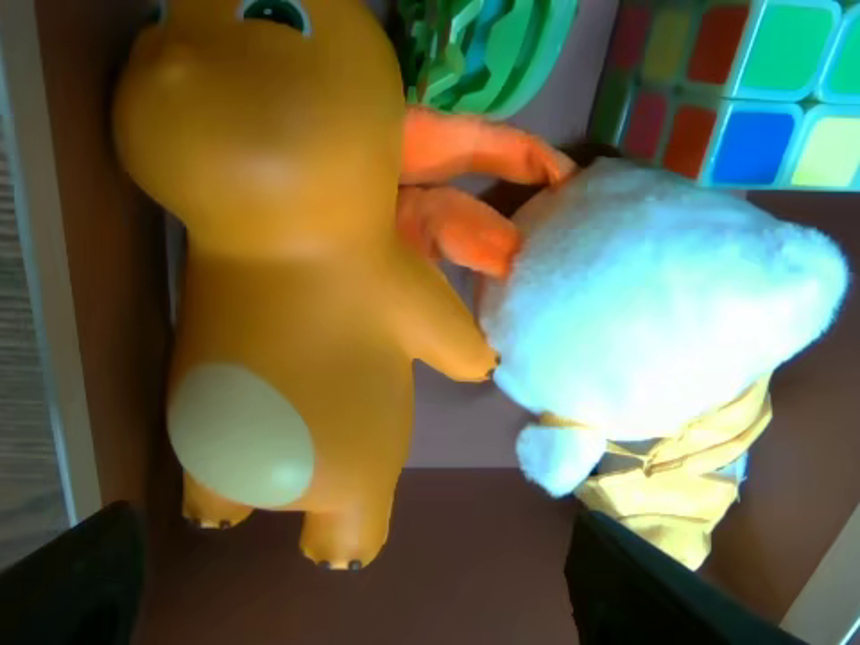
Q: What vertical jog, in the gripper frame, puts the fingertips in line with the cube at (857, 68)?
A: up 67 millimetres
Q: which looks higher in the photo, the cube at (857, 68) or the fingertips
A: the cube at (857, 68)
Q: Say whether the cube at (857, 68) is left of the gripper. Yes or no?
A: no
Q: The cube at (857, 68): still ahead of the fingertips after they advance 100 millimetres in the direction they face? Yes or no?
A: no
